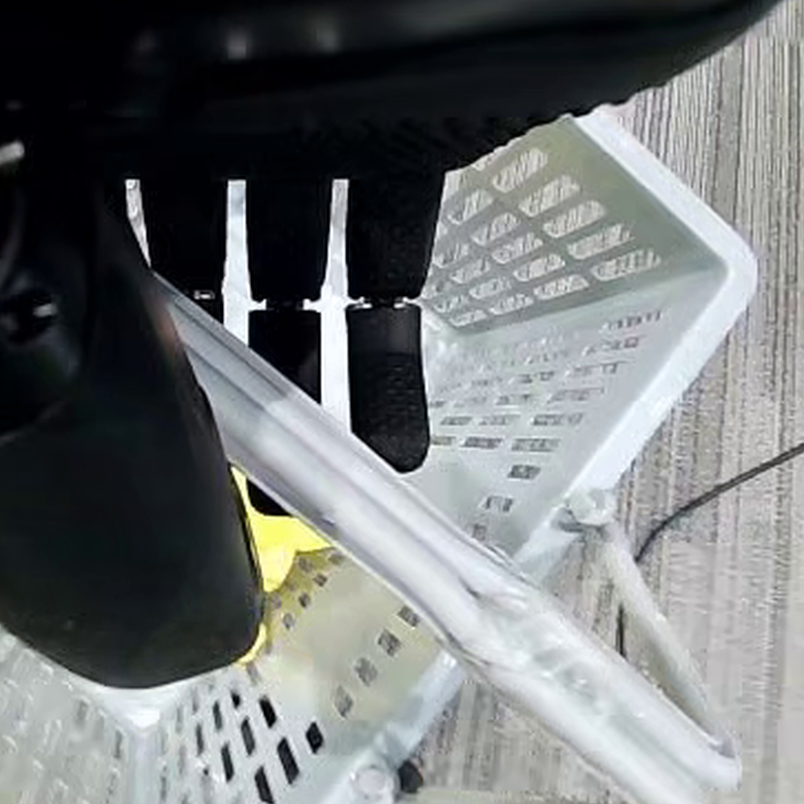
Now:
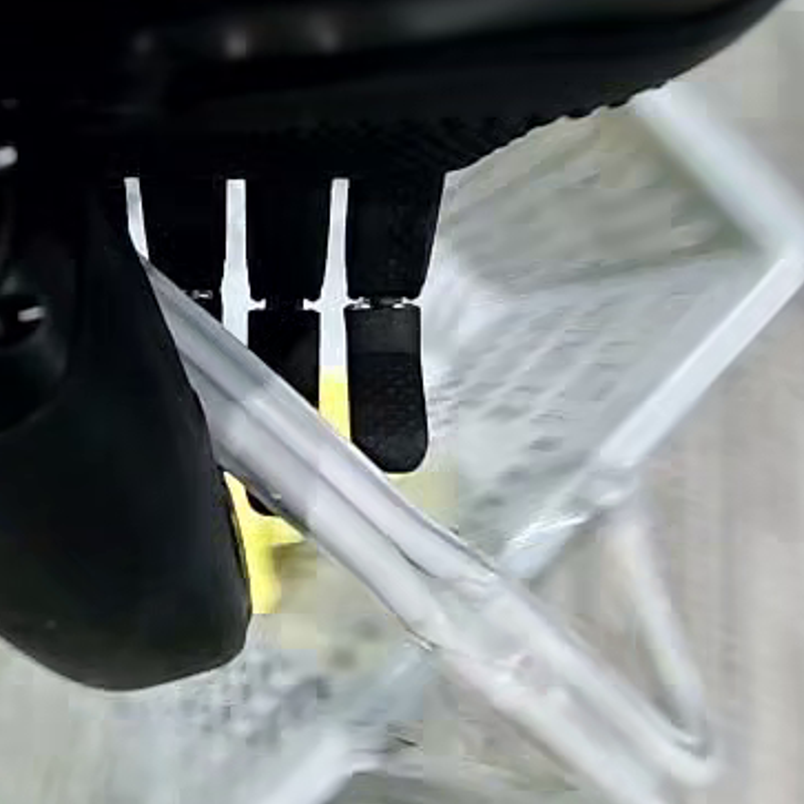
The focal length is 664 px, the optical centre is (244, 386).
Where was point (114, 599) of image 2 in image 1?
on the gripper
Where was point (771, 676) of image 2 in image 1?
hidden
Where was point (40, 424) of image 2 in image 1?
on the gripper
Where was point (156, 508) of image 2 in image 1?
on the gripper
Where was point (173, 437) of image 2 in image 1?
on the gripper
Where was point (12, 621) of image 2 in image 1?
on the gripper
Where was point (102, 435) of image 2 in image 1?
on the gripper
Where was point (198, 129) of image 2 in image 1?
on the gripper
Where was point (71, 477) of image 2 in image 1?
on the gripper
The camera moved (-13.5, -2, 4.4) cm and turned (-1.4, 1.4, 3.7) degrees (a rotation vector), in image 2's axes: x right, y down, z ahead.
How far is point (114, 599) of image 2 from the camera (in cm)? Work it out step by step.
Same point in image 1: it moves with the camera, so can't triangulate
Estimated depth ≈ 7.8 cm
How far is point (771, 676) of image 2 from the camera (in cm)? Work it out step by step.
Same point in image 1: hidden, so can't triangulate
Estimated depth ≈ 50.9 cm
